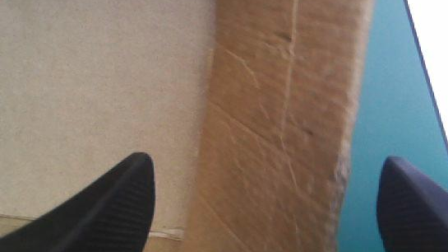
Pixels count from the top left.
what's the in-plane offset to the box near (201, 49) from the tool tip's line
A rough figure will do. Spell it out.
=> four centimetres left, zero centimetres up
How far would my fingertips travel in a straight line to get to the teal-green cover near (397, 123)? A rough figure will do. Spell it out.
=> fifteen centimetres
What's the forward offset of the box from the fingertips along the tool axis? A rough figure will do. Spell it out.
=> twelve centimetres
